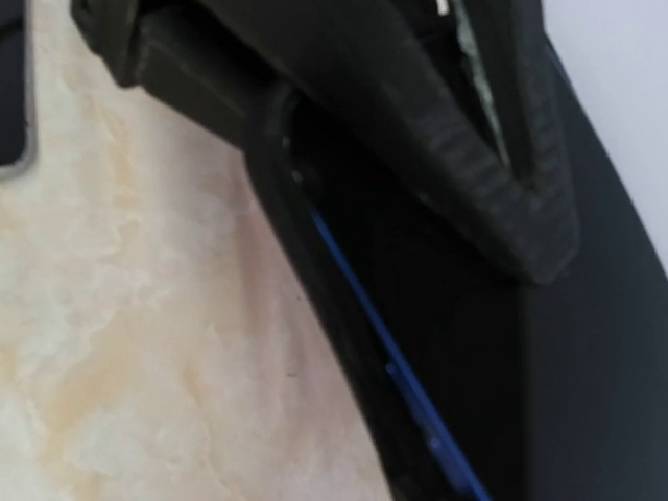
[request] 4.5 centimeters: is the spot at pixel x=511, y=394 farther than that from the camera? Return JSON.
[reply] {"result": true}
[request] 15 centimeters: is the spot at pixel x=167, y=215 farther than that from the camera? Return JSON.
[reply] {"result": true}
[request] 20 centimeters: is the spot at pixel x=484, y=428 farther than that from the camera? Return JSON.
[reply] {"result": false}
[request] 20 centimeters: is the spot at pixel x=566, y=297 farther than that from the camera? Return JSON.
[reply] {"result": false}
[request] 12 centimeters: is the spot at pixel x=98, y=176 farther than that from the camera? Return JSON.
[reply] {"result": true}
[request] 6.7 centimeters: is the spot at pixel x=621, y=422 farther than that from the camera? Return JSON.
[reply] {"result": true}
